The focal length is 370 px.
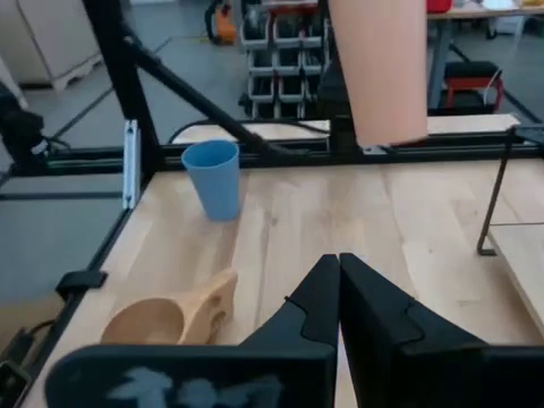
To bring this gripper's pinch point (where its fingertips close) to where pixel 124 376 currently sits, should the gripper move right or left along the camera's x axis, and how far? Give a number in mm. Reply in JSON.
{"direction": "left", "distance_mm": 34}

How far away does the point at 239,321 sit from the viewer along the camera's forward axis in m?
0.428

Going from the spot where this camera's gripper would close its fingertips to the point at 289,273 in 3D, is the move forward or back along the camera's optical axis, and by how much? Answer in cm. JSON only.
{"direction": "forward", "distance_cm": 36.9}

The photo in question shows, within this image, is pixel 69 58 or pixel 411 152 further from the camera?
pixel 69 58

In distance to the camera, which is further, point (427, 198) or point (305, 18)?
point (305, 18)

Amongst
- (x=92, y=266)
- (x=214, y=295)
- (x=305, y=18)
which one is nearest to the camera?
(x=214, y=295)

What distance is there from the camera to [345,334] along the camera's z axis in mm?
89

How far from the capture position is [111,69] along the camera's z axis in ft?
1.944

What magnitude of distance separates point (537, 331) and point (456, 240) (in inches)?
5.89

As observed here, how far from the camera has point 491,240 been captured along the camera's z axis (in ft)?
1.414

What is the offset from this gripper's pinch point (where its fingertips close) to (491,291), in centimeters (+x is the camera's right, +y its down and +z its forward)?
(24.5, 8.7, 31.0)

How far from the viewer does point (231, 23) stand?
13.786ft

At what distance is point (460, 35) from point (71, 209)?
4304 mm

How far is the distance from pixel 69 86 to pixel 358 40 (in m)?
4.254

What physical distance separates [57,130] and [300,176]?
9.651 feet

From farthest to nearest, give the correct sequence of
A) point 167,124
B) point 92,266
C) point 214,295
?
1. point 167,124
2. point 92,266
3. point 214,295

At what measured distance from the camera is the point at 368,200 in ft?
1.905

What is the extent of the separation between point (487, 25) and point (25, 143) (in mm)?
4664

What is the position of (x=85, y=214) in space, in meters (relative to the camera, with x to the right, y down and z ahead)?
(-0.975, 0.057, 1.995)

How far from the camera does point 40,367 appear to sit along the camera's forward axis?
16.06 inches

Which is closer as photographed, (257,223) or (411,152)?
(257,223)

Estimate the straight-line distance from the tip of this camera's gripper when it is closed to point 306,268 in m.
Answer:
0.381

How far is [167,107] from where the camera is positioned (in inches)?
118.44

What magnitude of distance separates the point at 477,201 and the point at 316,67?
1.748 metres

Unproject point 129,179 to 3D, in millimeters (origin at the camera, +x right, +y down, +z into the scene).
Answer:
(-239, -41, 638)

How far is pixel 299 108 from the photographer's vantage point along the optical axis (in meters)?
2.254

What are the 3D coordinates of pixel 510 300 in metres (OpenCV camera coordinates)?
(0.280, 0.114, 0.405)
